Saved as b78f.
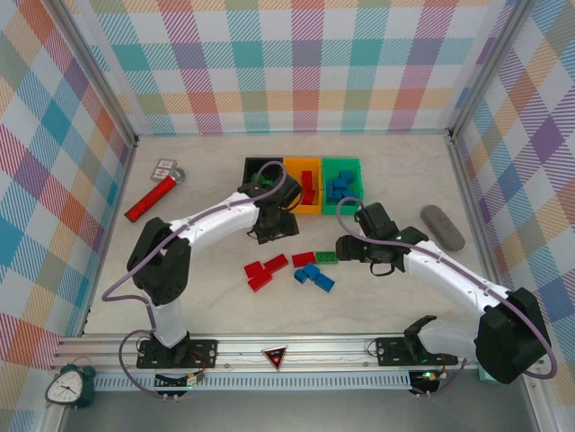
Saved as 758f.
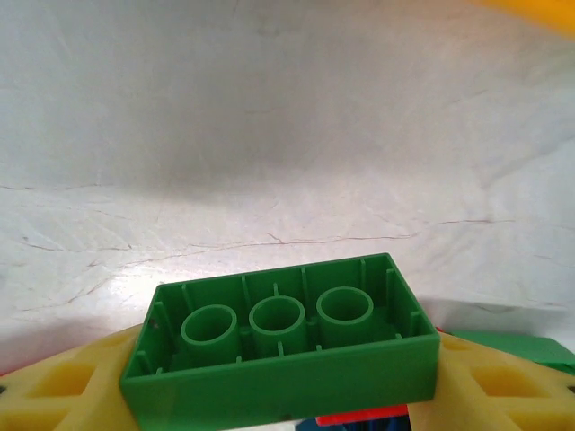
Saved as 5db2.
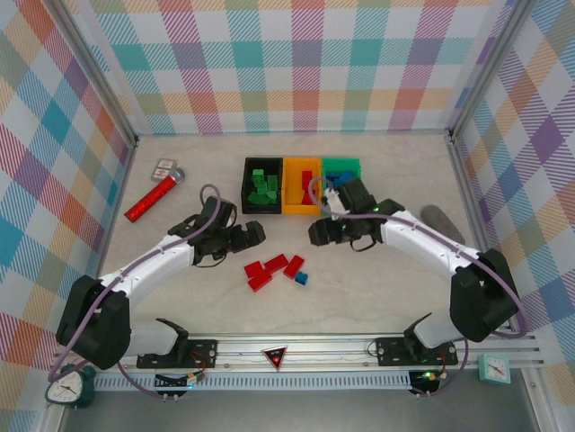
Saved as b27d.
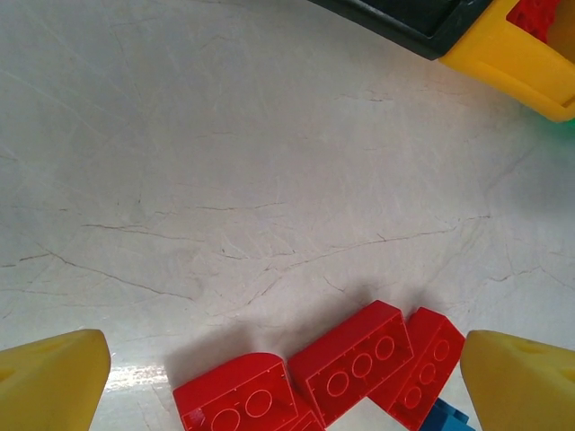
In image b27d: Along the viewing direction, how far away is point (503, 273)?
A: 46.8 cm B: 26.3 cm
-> B
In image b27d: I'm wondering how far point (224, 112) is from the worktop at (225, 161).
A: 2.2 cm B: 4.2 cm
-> A
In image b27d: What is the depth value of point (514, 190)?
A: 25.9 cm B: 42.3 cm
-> A
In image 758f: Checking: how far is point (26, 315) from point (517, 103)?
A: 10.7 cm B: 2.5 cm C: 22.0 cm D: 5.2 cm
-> C
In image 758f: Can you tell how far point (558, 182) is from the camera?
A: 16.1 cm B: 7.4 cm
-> A
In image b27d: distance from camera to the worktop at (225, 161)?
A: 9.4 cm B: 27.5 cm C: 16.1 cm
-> C
